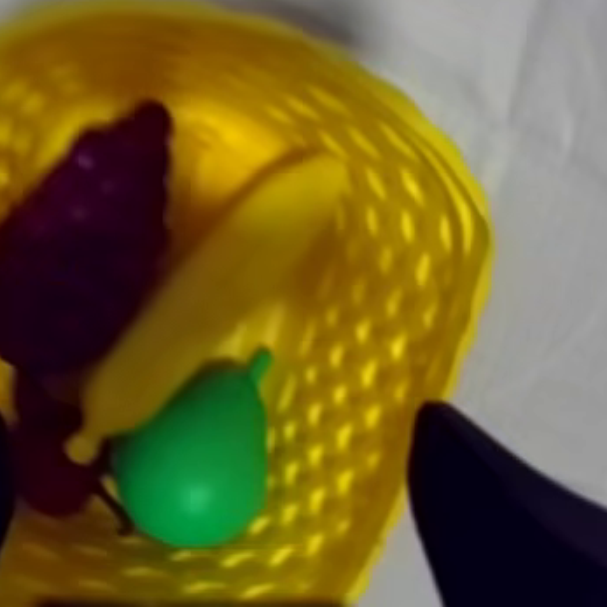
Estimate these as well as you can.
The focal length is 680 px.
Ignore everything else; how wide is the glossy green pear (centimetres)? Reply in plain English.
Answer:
I'd say 6.1 cm.
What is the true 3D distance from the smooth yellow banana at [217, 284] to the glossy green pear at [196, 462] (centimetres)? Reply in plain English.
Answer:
Around 6.9 cm, point to point.
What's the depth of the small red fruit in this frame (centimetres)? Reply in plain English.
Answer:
Maybe 24.9 cm.
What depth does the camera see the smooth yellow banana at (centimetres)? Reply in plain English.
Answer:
26.3 cm from the camera.
